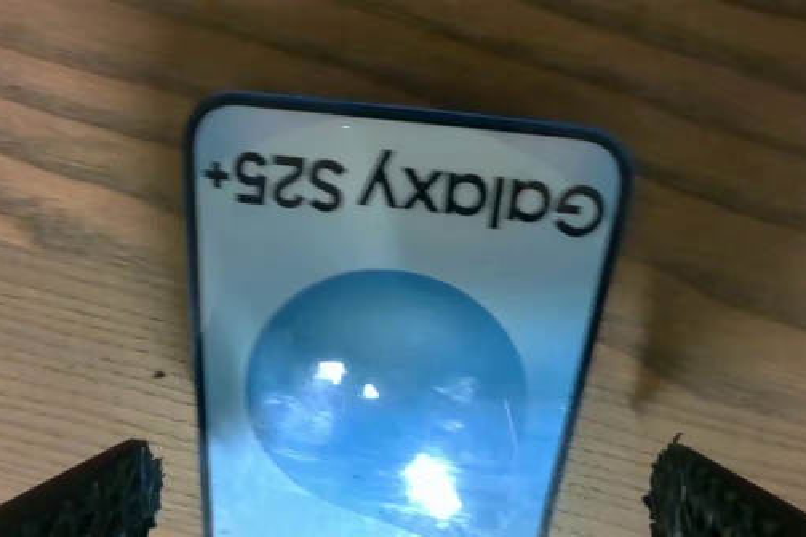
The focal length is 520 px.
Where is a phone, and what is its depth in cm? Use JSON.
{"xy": [406, 229], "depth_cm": 9.0}
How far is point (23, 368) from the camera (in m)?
0.12
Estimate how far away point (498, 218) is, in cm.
8.9
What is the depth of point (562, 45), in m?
0.09
